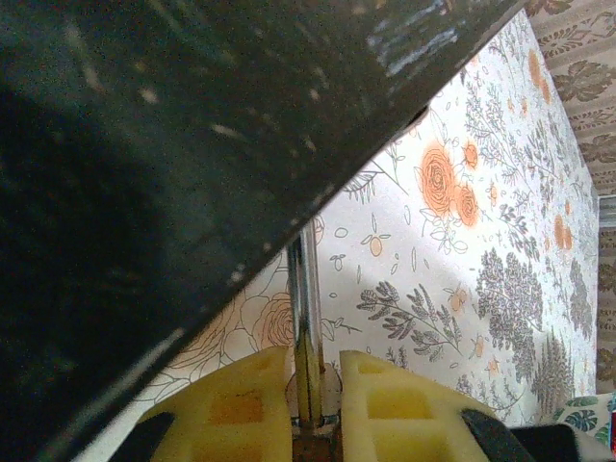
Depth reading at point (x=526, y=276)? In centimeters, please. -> 33.6
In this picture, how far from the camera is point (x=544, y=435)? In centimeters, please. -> 15.7
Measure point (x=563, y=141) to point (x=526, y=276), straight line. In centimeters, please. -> 23.9
